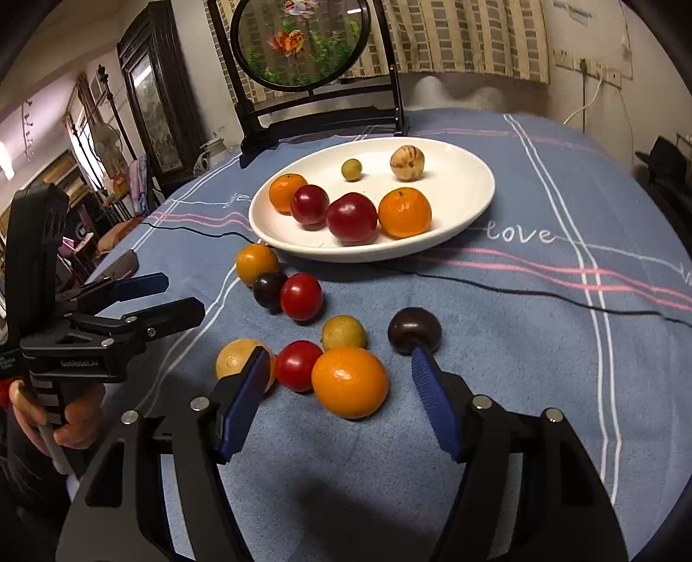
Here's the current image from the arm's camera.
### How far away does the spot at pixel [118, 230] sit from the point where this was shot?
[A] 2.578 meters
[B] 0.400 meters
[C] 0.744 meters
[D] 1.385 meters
D

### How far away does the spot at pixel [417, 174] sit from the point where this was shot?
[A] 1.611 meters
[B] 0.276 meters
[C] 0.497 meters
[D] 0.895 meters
B

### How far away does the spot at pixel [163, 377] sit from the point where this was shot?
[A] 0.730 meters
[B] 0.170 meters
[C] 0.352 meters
B

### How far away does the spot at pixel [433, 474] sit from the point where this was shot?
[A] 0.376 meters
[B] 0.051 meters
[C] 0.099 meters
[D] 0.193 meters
C

